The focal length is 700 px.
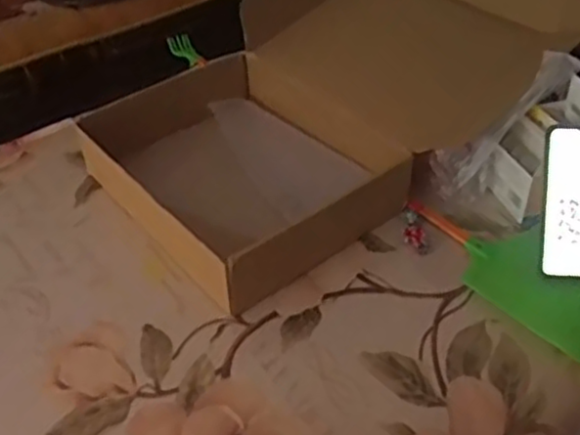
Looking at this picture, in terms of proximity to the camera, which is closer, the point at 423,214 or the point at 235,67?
the point at 423,214

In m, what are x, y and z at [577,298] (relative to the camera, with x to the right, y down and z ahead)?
(0.296, 0.083, 0.722)

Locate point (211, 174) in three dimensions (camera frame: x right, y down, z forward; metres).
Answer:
(-0.098, -0.054, 0.875)

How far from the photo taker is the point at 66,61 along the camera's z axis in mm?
1413

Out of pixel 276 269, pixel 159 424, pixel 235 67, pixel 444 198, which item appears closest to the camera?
pixel 159 424

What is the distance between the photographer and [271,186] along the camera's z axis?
85.9 cm

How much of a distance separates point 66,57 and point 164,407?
0.982 metres

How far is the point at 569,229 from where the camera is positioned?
2.391ft

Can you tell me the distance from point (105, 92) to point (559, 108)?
0.982 meters

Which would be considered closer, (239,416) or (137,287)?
(239,416)

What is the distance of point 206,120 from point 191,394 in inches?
16.05

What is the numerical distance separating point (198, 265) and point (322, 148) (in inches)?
9.45

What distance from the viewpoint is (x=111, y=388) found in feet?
2.160

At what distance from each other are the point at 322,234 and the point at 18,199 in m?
0.397

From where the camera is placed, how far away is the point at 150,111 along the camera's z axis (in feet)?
2.949

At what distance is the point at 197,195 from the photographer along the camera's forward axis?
850 millimetres

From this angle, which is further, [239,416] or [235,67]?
[235,67]

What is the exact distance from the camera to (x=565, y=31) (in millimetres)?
860

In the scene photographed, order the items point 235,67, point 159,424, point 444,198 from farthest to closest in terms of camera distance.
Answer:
point 235,67 → point 444,198 → point 159,424

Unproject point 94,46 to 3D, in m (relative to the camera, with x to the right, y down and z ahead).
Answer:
(-0.406, -0.355, 1.432)

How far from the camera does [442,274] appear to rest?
0.754m

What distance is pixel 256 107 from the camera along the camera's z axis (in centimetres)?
97.2

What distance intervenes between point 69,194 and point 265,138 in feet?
0.855
